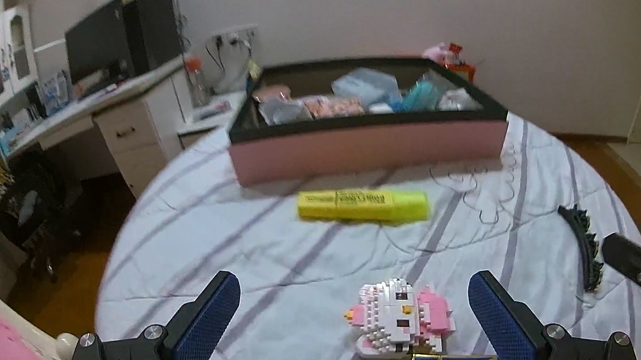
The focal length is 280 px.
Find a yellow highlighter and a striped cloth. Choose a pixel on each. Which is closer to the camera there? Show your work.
Yellow highlighter: at (363, 205), depth ≈ 20.9 cm
Striped cloth: at (278, 257), depth ≈ 18.6 cm
Compare the depths: 18.6 < 20.9
Answer: striped cloth
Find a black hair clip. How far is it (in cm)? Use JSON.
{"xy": [582, 248], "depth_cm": 16.4}
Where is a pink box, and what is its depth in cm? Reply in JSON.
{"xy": [367, 150], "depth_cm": 25.2}
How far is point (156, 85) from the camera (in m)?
0.836
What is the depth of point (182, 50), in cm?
105.9
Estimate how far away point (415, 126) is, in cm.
24.3
